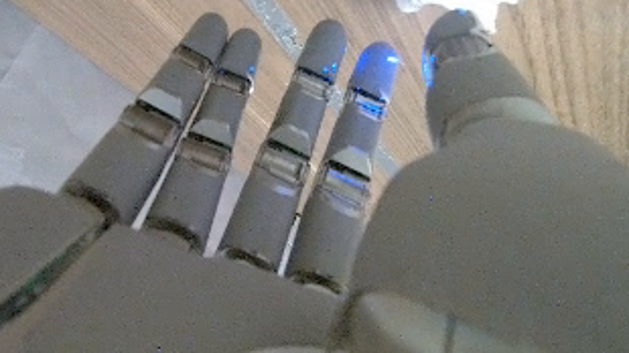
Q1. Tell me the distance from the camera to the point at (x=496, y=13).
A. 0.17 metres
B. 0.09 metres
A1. A. 0.17 metres

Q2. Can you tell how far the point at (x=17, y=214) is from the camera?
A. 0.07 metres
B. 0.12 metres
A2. A. 0.07 metres

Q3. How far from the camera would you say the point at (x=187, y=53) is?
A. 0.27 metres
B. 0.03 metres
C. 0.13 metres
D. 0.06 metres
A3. C. 0.13 metres

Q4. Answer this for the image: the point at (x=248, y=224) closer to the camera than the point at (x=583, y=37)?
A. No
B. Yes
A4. B. Yes

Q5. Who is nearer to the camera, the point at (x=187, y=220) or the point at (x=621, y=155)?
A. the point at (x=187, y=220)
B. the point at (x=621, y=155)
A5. A. the point at (x=187, y=220)

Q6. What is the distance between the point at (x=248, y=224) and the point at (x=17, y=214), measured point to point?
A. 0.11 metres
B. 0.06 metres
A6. B. 0.06 metres

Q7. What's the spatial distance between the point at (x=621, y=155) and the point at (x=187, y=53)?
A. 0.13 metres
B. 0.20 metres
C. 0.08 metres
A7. B. 0.20 metres

